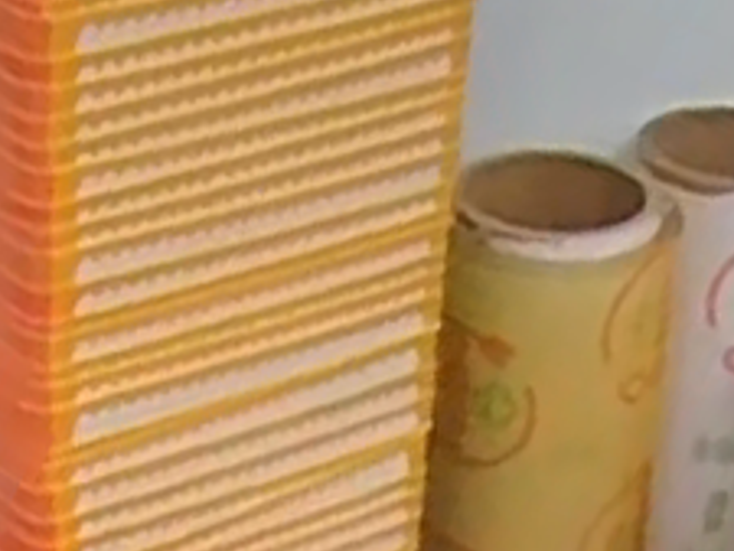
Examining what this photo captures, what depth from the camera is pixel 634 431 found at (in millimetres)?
850

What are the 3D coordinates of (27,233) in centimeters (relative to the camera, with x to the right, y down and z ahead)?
(-10.7, -1.3, 61.7)

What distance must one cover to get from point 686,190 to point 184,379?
0.861 ft

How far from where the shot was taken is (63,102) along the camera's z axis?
588 mm

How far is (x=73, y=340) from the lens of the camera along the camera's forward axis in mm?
640

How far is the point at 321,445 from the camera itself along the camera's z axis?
754 mm

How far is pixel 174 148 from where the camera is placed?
0.629 meters

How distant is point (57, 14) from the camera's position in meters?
0.571

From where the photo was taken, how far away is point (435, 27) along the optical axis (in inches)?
26.79

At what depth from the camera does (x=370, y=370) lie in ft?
2.459

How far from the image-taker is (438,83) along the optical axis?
696 millimetres

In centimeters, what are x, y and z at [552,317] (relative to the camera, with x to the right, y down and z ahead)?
(7.5, 1.7, 81.0)

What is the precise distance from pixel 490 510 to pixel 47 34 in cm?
36.0

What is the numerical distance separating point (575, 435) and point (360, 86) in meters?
0.227

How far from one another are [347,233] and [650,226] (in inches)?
6.39

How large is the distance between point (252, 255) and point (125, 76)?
0.346 ft

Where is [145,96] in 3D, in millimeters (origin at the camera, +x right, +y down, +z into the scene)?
(-69, -56, 607)

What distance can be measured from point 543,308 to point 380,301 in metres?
0.097
